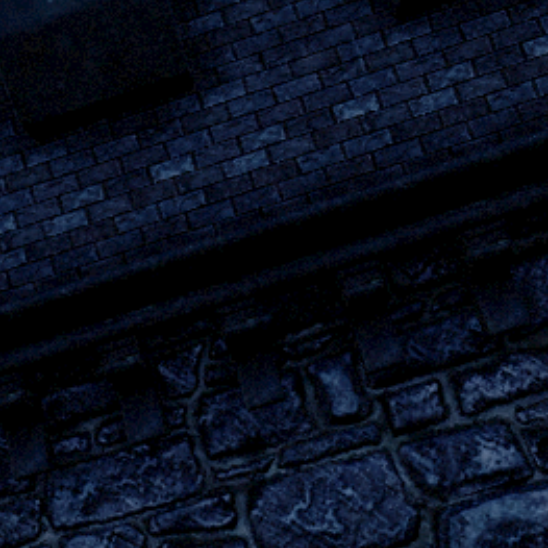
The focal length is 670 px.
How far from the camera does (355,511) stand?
5.29m

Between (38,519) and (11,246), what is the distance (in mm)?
2283

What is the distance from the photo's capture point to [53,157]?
533 cm

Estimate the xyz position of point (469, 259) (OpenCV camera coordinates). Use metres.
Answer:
(1.49, -0.09, 5.32)

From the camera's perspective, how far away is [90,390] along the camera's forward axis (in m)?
5.49

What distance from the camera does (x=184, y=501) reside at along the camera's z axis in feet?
17.5

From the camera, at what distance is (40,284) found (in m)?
5.15

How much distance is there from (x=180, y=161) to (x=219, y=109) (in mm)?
518

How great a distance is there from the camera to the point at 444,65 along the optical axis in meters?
5.38

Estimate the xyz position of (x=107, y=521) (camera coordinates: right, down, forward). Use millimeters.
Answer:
(-1399, 2069, 5304)

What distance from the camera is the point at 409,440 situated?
538 centimetres

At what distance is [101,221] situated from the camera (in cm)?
523

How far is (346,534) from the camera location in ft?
17.3

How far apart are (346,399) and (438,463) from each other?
880 millimetres

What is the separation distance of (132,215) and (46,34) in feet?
4.78

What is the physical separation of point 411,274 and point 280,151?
148 centimetres

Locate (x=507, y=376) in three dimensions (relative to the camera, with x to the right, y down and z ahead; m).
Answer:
(1.85, 0.84, 5.46)

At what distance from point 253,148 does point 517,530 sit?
3636 mm
